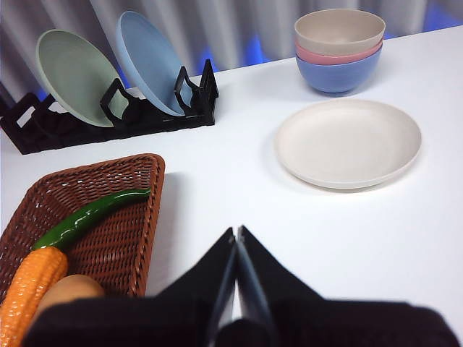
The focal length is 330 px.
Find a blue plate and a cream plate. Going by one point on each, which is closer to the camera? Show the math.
Blue plate: pixel (150, 61), depth ≈ 61.0 cm
Cream plate: pixel (341, 144), depth ≈ 49.5 cm
Compare the depths: 49.5 < 61.0
Answer: cream plate
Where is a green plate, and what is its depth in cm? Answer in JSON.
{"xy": [76, 72], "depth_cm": 61.7}
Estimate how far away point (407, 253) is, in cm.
35.0
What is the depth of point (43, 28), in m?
0.723
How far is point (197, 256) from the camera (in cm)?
39.7
